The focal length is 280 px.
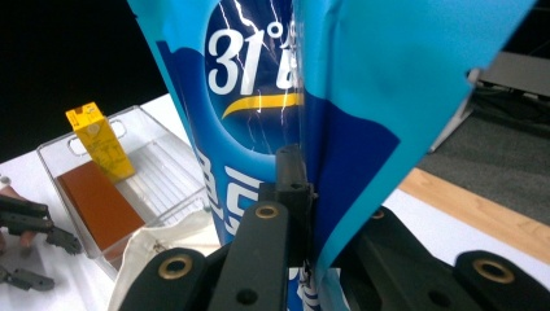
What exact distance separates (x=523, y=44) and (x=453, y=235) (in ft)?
4.642

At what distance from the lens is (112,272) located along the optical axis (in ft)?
0.928

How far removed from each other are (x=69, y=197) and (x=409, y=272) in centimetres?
40.3

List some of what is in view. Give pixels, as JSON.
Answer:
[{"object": "blue snack bag", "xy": [311, 84]}]

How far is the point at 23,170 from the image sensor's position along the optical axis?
19.30 inches

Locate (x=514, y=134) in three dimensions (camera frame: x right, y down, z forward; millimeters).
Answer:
(1223, -107, 1426)

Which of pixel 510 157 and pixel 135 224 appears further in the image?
pixel 510 157

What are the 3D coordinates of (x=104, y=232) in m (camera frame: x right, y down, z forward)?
(-0.181, 0.083, 0.298)

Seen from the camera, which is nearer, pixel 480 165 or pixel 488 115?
pixel 480 165

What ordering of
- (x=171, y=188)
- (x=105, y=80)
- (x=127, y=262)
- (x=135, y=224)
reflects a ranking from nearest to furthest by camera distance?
(x=127, y=262)
(x=135, y=224)
(x=171, y=188)
(x=105, y=80)

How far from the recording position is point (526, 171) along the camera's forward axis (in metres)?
1.223

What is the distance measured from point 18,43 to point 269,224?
4.039 feet

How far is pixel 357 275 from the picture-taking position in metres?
0.071

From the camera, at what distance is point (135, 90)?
112.5 centimetres

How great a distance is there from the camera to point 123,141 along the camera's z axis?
52.6cm

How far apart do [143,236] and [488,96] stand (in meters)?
2.033

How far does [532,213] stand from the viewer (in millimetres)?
1063

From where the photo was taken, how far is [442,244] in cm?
32.6
